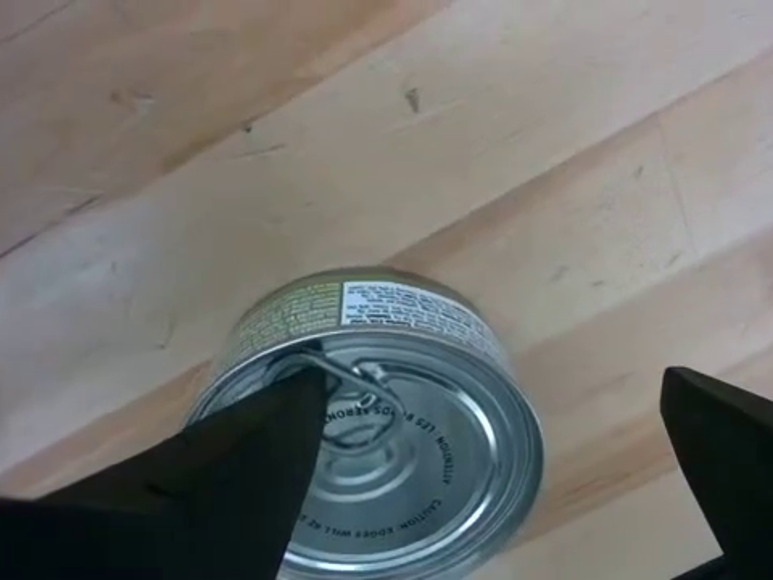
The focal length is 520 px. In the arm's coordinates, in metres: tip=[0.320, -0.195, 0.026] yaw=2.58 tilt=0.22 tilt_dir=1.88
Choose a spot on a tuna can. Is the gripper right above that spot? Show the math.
Tuna can: pixel (430, 459)
Going straight down, the gripper lands at: (488, 360)
Error right in the image ≈ -0.014 m
Error up in the image ≈ -0.029 m
Image right, in the arm's axes = (cos(yaw), sin(yaw)) = (cos(2.58), sin(2.58)) = (-0.846, 0.533)
Image up, in the arm's axes = (-sin(yaw), cos(yaw)) = (-0.533, -0.846)
Move = error right * image right + error up * image up = -0.014 * (-0.846, 0.533) + (-0.029) * (-0.533, -0.846) = (0.027, 0.017) m
Goal = tip + move = (0.320, -0.195) + (0.027, 0.017) = (0.347, -0.178) m
Length of the move = sqrt(0.027^2 + 0.017^2) = 0.032 m
Lined up (within 0.02 m)? 0.032 >= 0.02, so no
